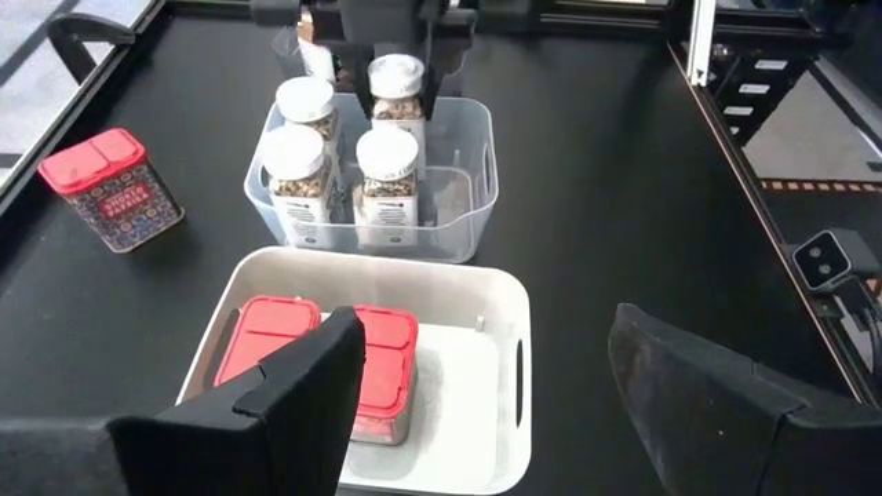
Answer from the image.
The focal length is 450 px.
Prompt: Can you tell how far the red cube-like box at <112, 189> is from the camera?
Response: 349 millimeters

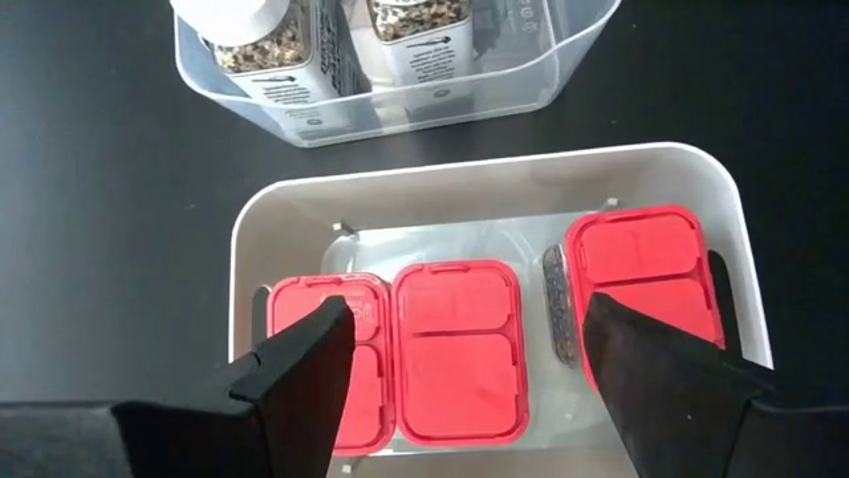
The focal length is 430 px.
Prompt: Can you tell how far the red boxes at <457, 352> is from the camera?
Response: 152 millimeters

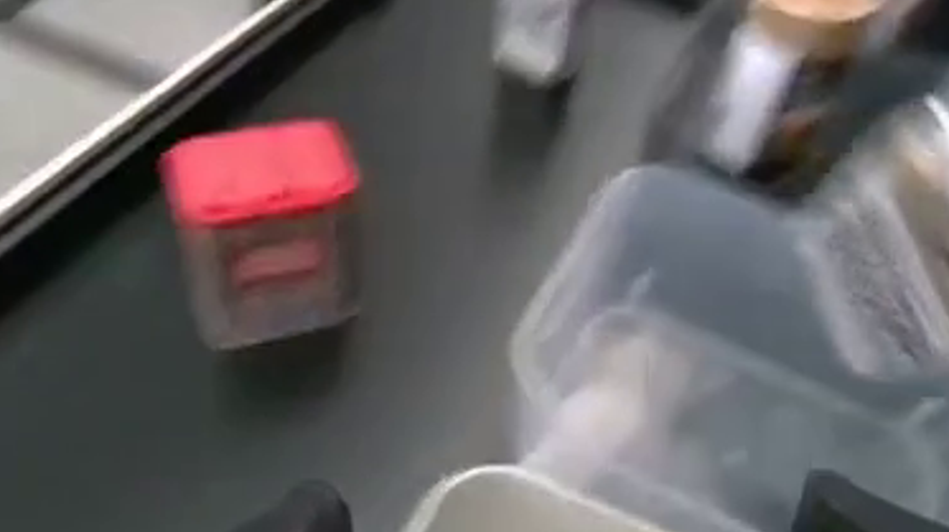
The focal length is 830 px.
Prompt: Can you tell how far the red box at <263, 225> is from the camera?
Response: 320 millimeters

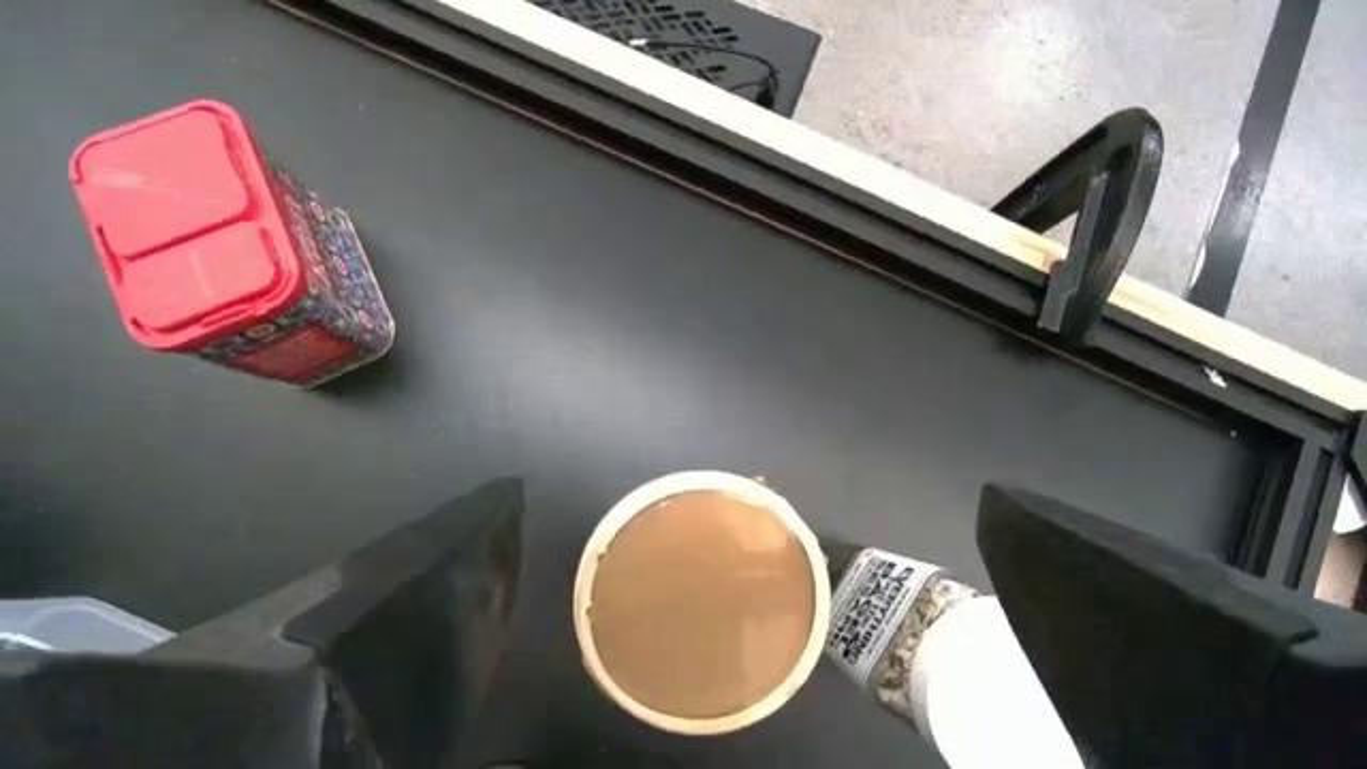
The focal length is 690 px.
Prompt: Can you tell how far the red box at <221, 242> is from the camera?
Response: 189 millimeters

